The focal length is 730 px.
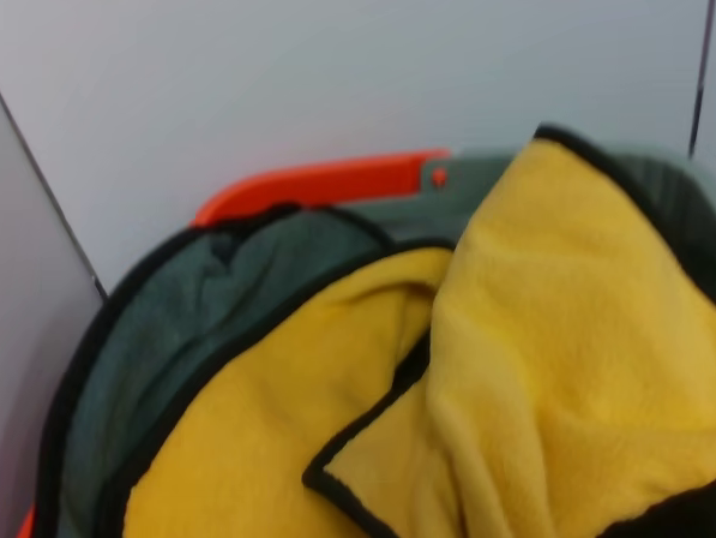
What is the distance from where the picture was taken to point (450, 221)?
0.476m

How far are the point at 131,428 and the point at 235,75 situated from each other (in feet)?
0.785

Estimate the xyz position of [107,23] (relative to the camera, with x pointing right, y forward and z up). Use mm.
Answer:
(-151, 443, 148)

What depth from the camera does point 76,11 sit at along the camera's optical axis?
0.436 m

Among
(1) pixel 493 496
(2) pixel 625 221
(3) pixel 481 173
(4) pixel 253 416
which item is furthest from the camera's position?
(3) pixel 481 173

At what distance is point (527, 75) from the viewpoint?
50.6 centimetres

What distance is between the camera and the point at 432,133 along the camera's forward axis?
51.8 centimetres

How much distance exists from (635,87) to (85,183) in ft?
1.264

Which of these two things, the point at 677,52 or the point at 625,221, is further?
the point at 677,52

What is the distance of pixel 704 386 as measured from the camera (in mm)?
279

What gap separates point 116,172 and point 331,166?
0.149 metres

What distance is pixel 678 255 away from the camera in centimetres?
31.1

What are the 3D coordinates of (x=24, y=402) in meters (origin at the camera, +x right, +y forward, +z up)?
(-0.196, 0.427, -0.079)

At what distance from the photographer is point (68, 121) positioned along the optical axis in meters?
0.469

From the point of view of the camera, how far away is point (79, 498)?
303 mm

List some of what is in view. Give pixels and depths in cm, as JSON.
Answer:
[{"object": "towel", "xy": [506, 384], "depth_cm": 28.1}]

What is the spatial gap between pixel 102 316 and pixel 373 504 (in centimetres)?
16.0

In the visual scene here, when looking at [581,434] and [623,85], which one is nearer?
[581,434]
